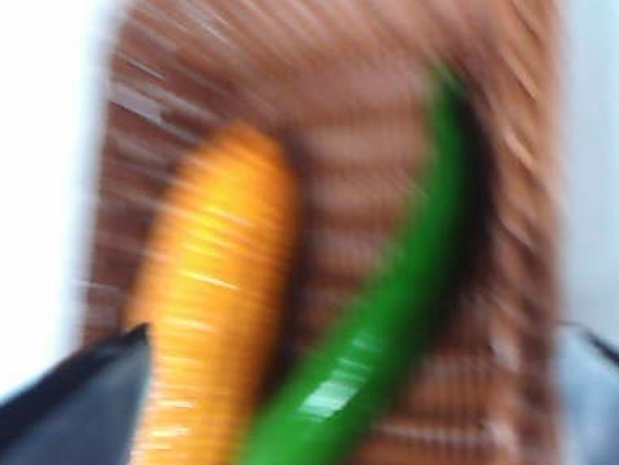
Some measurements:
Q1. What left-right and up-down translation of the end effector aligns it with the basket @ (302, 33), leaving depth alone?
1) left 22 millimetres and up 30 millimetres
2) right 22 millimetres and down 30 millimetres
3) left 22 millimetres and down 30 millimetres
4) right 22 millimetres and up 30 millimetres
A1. 1

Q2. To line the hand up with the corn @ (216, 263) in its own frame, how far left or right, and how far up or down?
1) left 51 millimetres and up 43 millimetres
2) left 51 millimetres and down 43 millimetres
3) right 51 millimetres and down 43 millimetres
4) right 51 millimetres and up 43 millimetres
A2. 2

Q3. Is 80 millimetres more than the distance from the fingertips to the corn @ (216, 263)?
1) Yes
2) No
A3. 2

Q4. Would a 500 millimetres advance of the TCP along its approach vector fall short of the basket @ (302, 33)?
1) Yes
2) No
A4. 2

